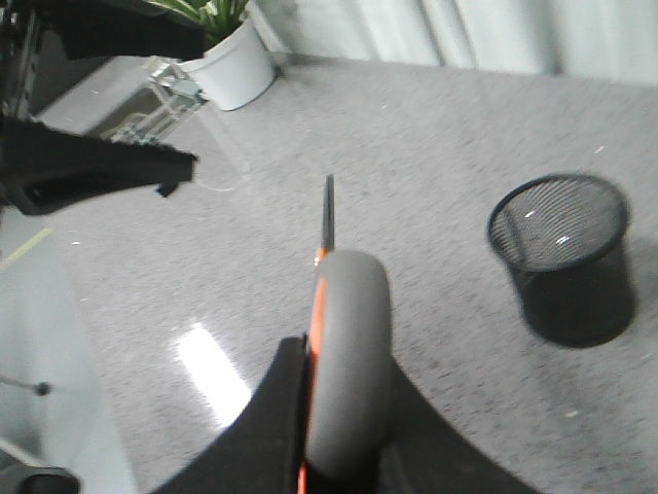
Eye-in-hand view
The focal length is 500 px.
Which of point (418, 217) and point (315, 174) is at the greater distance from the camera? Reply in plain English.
I'd go with point (315, 174).
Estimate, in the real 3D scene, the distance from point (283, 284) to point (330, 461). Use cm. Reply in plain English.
Somewhere around 52.5 cm.
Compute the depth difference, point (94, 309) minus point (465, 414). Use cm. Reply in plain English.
Point (94, 309) is farther by 37.4 cm.
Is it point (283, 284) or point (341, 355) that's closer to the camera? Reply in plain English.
It's point (341, 355).
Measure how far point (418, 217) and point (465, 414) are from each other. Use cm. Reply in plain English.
Straight line: 23.5 cm.
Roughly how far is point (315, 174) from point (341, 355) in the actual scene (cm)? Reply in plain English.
Estimated: 66.8 cm.
